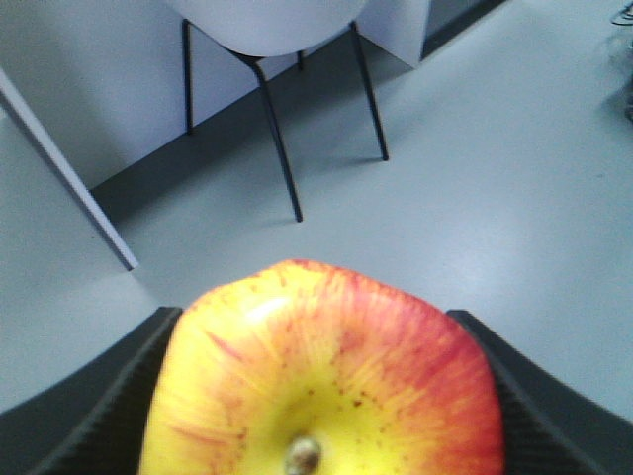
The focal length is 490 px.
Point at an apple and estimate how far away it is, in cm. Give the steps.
Location: (326, 366)
Endpoints: (162, 367), (488, 367)
Size in pixels = 488 − 162 = 326 px
Real size ≈ 6.2 cm
Distance = focal length × real size / size in pixels = 490 × 6.2 / 326 = 9.3 cm
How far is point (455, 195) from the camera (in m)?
1.459
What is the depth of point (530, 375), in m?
0.093
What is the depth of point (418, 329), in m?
0.094
